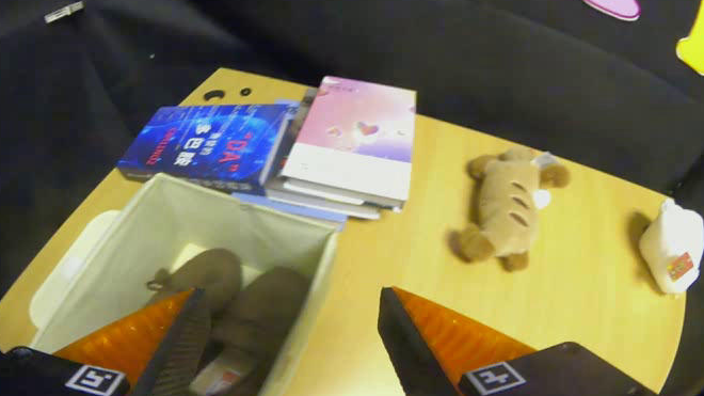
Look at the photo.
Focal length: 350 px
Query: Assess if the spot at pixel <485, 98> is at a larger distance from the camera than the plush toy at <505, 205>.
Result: yes
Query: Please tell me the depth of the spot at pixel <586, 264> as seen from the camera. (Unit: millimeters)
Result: approximately 475 millimeters
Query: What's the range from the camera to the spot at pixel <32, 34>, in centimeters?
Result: approximately 47.8 centimeters
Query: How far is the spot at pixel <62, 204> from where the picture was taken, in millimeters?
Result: approximately 732 millimeters
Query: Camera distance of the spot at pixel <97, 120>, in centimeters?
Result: approximately 76.3 centimeters
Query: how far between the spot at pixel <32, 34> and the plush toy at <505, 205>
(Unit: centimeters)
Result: approximately 107.2 centimeters
